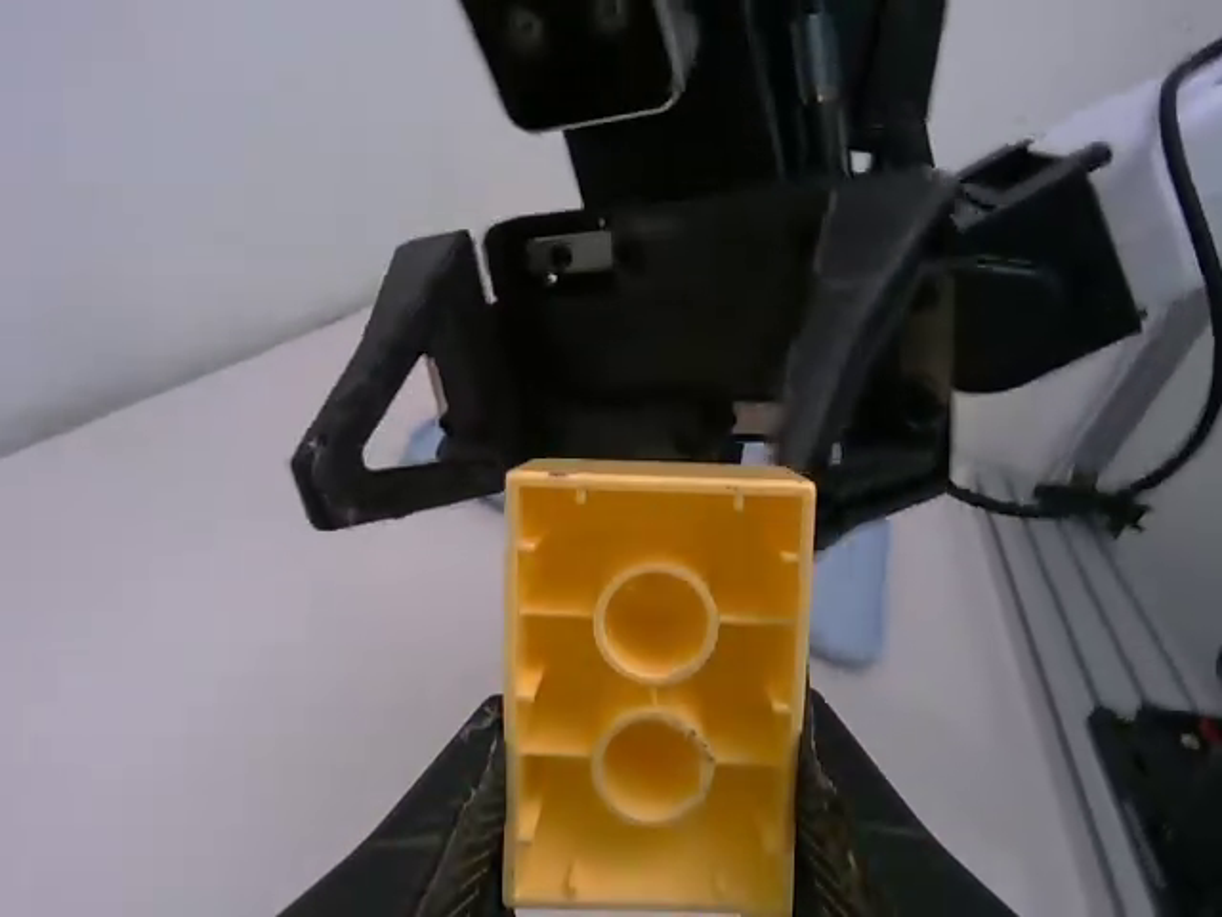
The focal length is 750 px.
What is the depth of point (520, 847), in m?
0.081
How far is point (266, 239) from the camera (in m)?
0.629
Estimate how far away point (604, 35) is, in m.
0.148
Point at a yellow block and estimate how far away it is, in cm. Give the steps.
Pixel: (659, 583)
Endpoints: (506, 682), (802, 690)
Size in the image = √((802 − 506)² + (690 − 682)²) = 296 px
Physical size ≈ 3.3 cm
Distance from the camera = focal length × physical size / size in the image = 750 × 3.3 / 296 = 8.4 cm
